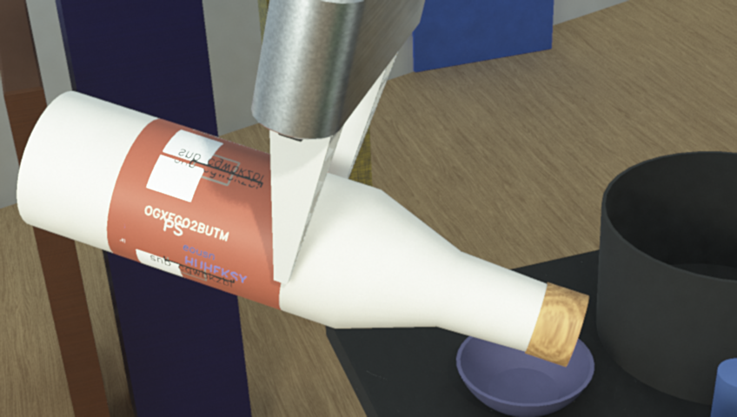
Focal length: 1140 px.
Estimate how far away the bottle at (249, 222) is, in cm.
45.2
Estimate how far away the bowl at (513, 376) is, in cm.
85.7
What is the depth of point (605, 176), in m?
3.088
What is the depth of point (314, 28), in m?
0.347
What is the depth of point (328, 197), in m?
0.448
